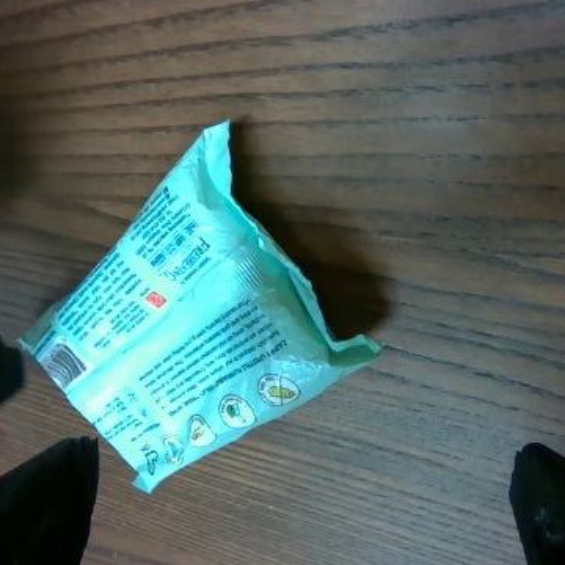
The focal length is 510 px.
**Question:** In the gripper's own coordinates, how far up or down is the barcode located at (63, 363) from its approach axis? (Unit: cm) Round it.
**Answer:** 3 down

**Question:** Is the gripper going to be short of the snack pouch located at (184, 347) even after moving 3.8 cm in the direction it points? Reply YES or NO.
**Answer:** YES

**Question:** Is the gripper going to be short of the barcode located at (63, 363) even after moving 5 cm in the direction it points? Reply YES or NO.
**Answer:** YES

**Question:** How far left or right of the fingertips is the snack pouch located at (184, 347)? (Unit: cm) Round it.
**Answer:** 4 to the left

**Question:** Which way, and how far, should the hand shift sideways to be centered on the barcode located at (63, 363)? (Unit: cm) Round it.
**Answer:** 9 to the left

